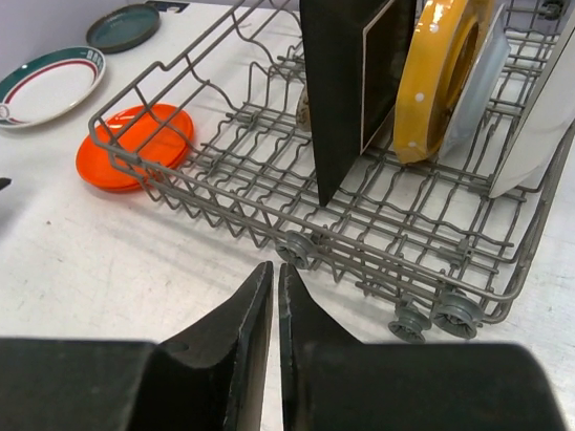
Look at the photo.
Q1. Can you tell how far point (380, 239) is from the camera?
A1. Maybe 39.1 centimetres.

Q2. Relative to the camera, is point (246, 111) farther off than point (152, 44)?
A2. No.

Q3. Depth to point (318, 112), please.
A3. Approximately 32.0 centimetres.

